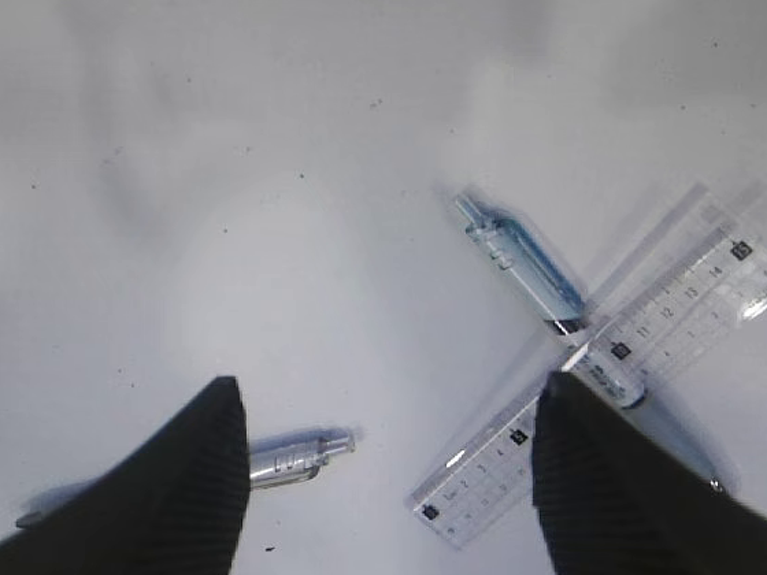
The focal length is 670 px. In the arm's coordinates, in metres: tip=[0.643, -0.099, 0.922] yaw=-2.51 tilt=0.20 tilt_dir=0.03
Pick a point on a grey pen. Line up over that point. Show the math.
Grey pen: at (503, 237)
Where the gripper would land: (439, 216)
Error right in the picture ≈ 0.023 m
Error up in the picture ≈ -0.004 m
Picture right, in the arm's axes = (cos(yaw), sin(yaw)) = (cos(-2.51), sin(-2.51)) = (-0.807, -0.590)
Picture up, in the arm's axes = (-sin(yaw), cos(yaw)) = (0.590, -0.807)
Move = error right · picture right + error up · picture up = 0.023 · (-0.807, -0.590) + (-0.004) · (0.590, -0.807) = (-0.021, -0.010) m
New position = tip + move = (0.643, -0.099) + (-0.021, -0.010) = (0.622, -0.109) m
Length of the move = √((-0.021)² + (-0.010)²) = 0.023 m
Lined up to begin with (within 0.02 m)? 0.023 ≥ 0.02, so no
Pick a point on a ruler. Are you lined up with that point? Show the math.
Ruler: at (725, 278)
Where the gripper would land: (439, 216)
Error right in the picture ≈ 0.098 m
Error up in the picture ≈ -0.017 m
Picture right, in the arm's axes = (cos(yaw), sin(yaw)) = (cos(-2.51), sin(-2.51)) = (-0.807, -0.590)
Picture up, in the arm's axes = (-sin(yaw), cos(yaw)) = (0.590, -0.807)
Move = error right · picture right + error up · picture up = 0.098 · (-0.807, -0.590) + (-0.017) · (0.590, -0.807) = (-0.089, -0.044) m
New position = tip + move = (0.643, -0.099) + (-0.089, -0.044) = (0.554, -0.143) m
Length of the move = √((-0.089)² + (-0.044)²) = 0.099 m
Lined up (within 0.02 m)? 0.099 ≥ 0.02, so no
